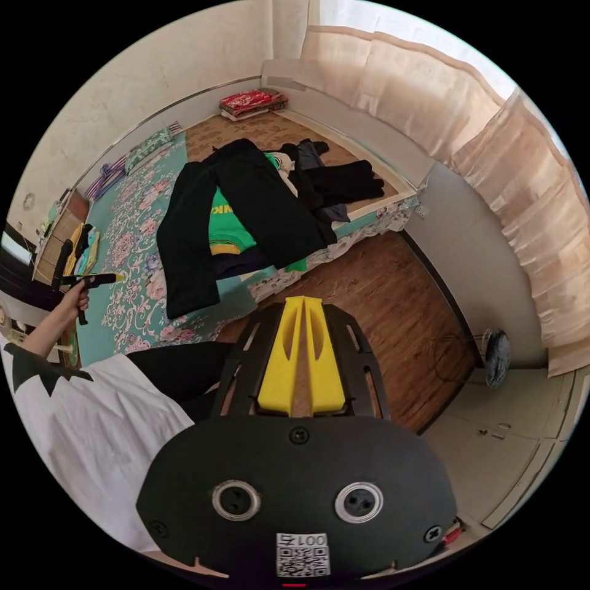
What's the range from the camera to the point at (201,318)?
~60.1 centimeters.
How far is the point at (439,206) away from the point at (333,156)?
~74.9 centimeters.
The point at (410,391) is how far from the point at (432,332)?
~48.5 centimeters.
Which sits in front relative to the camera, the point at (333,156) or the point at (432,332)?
The point at (333,156).
